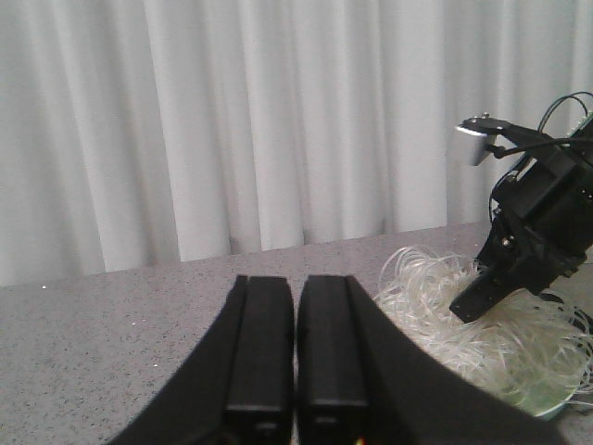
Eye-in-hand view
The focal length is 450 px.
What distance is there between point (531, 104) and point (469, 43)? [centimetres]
Around 15.5 centimetres
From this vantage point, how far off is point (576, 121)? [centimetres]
Around 76.0 centimetres
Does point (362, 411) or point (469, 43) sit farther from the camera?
Point (469, 43)
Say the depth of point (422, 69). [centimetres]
Around 70.7 centimetres
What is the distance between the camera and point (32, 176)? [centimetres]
Around 68.1 centimetres
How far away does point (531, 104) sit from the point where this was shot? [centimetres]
Around 77.0 centimetres
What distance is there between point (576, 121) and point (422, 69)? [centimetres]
Around 28.5 centimetres
